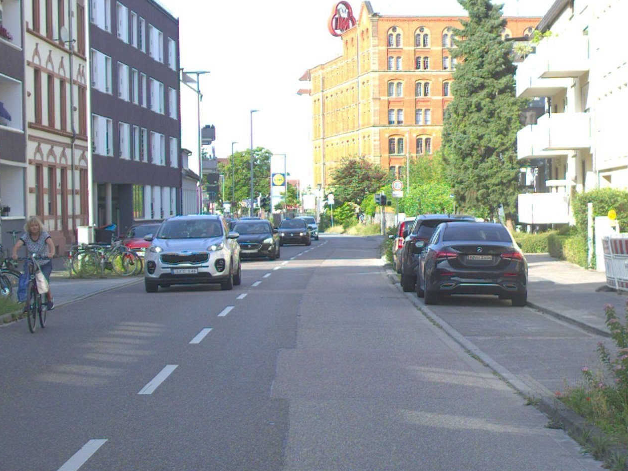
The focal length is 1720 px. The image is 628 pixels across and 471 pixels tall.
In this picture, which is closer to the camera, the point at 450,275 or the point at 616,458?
the point at 616,458

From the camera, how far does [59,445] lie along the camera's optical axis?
37.8ft

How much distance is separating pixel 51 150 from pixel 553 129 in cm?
2032

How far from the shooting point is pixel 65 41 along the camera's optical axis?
6548 cm

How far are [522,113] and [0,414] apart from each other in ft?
212

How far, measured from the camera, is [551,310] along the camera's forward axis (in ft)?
93.3

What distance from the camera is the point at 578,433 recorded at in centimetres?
1215

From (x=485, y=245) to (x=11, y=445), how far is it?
1842 cm

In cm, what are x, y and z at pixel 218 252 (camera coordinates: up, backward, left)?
(-35, -3663, 203)

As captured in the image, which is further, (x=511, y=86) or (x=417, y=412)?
(x=511, y=86)

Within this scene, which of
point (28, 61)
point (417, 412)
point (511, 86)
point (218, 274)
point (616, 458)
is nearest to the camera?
point (616, 458)

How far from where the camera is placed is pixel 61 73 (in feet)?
211

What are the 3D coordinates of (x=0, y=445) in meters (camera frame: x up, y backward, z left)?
(-1.41, -11.64, 2.11)

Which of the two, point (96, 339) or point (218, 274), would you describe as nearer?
point (96, 339)

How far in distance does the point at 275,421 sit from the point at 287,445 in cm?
136

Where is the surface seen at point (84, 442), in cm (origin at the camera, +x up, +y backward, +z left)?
(-141, -1184, 158)

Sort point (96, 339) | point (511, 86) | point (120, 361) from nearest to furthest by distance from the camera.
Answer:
1. point (120, 361)
2. point (96, 339)
3. point (511, 86)

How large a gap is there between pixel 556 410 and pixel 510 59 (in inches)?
2549

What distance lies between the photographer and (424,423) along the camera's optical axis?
12.7 meters

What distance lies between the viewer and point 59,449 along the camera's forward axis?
11426 millimetres

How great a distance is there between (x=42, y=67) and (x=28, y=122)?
2.12 metres

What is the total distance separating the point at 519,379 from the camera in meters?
16.1

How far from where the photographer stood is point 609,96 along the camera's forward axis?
197 ft
